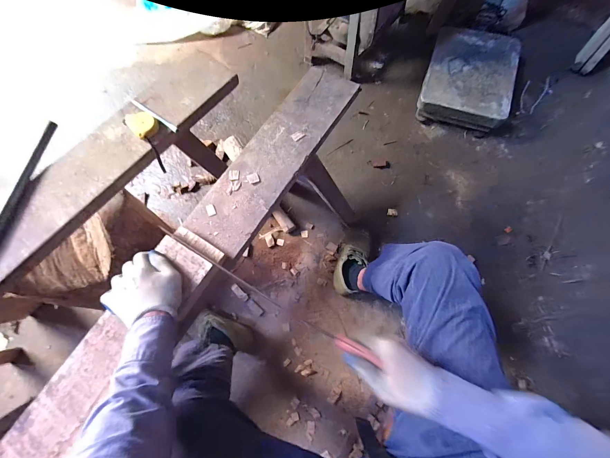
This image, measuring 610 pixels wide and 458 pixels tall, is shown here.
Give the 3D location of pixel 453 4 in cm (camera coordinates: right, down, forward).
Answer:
(61.2, -92.2, 110.5)

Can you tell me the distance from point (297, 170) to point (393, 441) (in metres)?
0.52

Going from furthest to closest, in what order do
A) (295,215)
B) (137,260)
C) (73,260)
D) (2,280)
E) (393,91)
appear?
(393,91) > (295,215) > (73,260) > (2,280) > (137,260)

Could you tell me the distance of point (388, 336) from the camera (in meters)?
0.85

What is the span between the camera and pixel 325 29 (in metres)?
1.17

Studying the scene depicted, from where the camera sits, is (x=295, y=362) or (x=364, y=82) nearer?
(x=295, y=362)

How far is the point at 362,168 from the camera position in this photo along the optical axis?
1102 mm

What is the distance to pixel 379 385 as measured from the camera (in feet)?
1.16

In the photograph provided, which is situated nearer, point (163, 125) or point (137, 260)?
point (137, 260)

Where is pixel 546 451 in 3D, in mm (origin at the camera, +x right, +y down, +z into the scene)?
(269, 248, 300)

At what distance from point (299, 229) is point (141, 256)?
607mm

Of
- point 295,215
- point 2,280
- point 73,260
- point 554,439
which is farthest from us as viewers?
point 295,215

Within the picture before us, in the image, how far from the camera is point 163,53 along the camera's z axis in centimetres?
141.5

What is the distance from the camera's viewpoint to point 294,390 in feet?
2.71

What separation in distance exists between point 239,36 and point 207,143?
667mm

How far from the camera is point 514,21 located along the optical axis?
45.26 inches

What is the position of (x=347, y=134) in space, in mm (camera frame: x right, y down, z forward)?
(176, -392, 1118)

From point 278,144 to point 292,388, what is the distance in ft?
2.35

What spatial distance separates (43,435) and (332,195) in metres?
0.72

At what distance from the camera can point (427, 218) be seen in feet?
3.36

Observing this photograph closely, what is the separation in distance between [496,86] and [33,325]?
75.74 inches

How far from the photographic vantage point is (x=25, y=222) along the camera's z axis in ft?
1.80

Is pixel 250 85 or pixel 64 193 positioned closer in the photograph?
pixel 64 193
